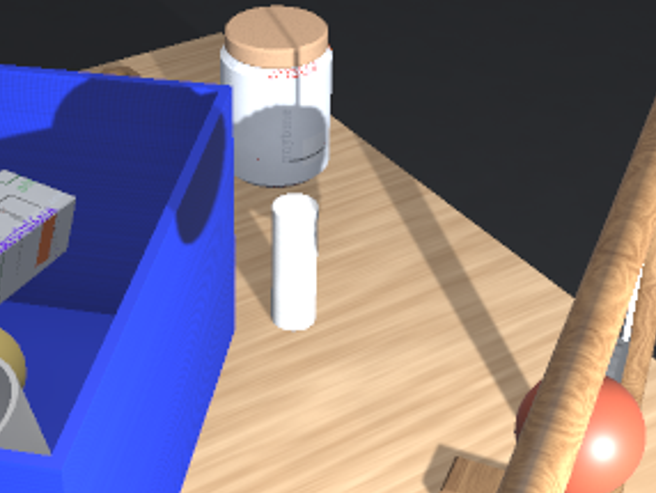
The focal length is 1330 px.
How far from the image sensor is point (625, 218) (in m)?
0.425

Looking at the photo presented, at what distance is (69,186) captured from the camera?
0.775 meters

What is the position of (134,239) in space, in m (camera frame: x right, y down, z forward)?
(-0.116, -0.004, 0.790)

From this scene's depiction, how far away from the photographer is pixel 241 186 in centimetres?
95.7

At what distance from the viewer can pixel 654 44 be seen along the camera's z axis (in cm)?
252.1

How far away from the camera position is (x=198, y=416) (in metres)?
0.737

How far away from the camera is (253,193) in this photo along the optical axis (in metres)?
0.950

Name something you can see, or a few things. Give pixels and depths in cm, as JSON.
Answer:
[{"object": "jar", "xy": [278, 95], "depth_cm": 90.7}, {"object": "cylinder", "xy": [294, 262], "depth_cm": 79.4}]

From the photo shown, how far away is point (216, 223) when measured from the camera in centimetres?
72.6

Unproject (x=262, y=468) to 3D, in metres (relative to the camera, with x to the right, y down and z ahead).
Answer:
(-0.036, 0.121, 0.727)

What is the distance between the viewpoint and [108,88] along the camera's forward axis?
2.404 feet
